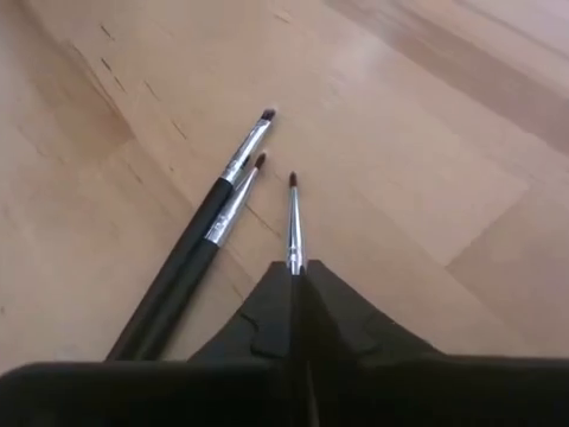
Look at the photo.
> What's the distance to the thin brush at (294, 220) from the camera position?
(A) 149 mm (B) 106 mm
B
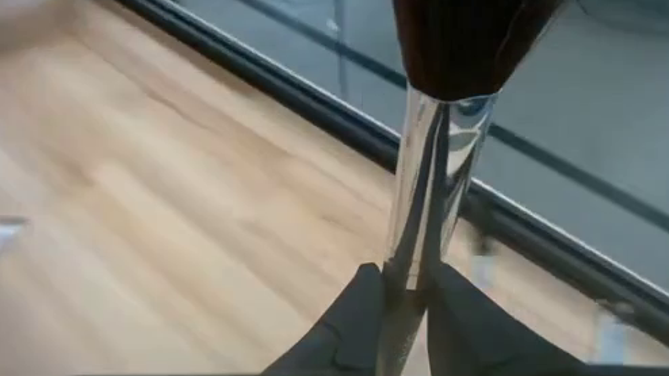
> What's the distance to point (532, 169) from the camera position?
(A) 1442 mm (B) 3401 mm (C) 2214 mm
A
